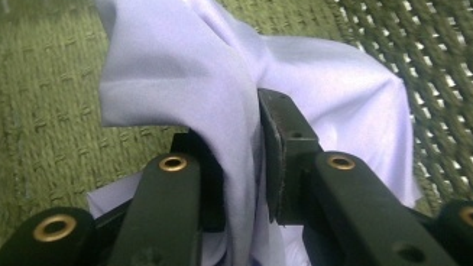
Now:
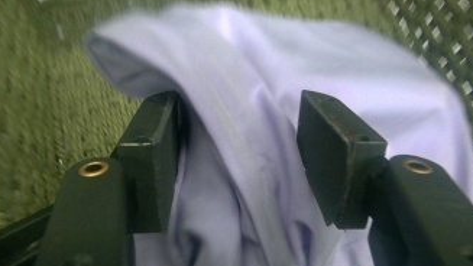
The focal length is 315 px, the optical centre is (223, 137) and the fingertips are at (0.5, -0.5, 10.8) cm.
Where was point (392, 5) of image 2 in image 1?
out of view
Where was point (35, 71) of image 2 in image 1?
out of view
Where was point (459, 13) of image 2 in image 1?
[387, 1]
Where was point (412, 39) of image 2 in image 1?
[350, 26]
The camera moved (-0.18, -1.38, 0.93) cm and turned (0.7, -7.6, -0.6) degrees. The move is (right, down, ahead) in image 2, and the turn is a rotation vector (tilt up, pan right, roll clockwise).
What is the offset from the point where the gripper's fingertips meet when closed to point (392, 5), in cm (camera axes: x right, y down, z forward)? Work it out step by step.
Match in image 1: out of view, so can't triangulate
Depth ≈ 22.6 cm
Right of the camera ≈ 12.3 cm
Down from the camera ≈ -9.6 cm
Offset = (right, down, depth) - fingertips = (12.3, -9.6, 22.6) - (0.5, -0.5, 10.8) = (11.8, -9.1, 11.8) cm
Would the fingertips close on that exact spot? no
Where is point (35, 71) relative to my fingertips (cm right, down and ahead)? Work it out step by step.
Match in image 1: out of view, so can't triangulate
Depth ≈ 19.5 cm
Right of the camera = (x - centre x) * depth / focal length = (35 - 223) * 19.5 / 315 = -11.6 cm
Down from the camera = (y - centre y) * depth / focal length = (71 - 137) * 19.5 / 315 = -4.1 cm
Offset = (right, down, depth) - fingertips = (-11.6, -4.1, 19.5) - (0.5, -0.5, 10.8) = (-12.1, -3.6, 8.7) cm
Would the fingertips close on that exact spot? no
